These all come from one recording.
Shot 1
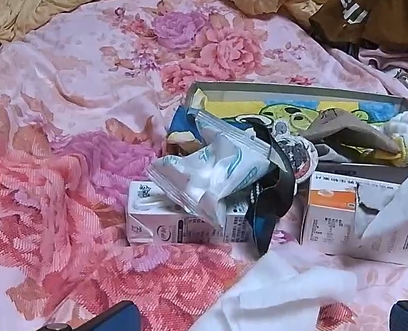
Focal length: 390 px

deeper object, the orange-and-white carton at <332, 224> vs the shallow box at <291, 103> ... shallow box
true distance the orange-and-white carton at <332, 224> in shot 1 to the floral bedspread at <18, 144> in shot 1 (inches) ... 11.4
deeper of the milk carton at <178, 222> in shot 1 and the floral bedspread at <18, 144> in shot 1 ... floral bedspread
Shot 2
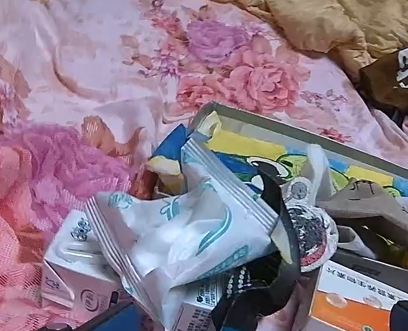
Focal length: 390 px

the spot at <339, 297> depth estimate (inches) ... 8.5
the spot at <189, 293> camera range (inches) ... 7.3
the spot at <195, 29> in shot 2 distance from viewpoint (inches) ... 26.5
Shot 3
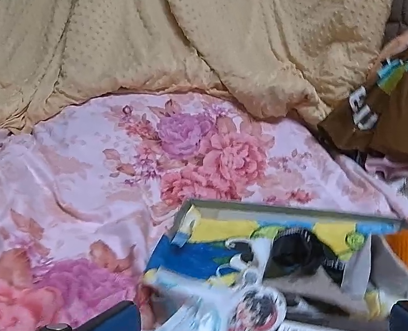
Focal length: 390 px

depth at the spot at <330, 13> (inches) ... 37.0
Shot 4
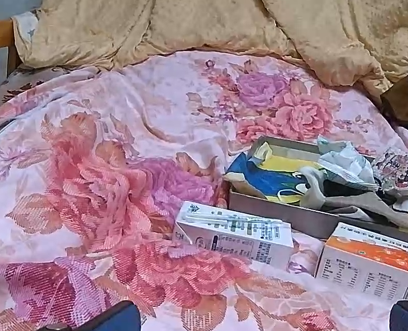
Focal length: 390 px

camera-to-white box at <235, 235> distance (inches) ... 13.9
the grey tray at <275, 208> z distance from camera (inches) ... 17.1
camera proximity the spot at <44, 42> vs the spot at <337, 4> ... spot at <44, 42>
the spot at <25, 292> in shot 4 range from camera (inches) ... 8.0
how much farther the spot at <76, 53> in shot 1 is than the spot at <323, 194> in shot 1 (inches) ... 12.9
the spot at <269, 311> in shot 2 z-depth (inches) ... 7.0
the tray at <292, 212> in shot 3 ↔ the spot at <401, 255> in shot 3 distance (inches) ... 9.9
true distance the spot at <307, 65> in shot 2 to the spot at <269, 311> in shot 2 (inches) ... 25.5
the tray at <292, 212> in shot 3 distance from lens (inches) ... 23.5
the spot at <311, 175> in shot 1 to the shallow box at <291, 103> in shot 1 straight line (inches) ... 10.7
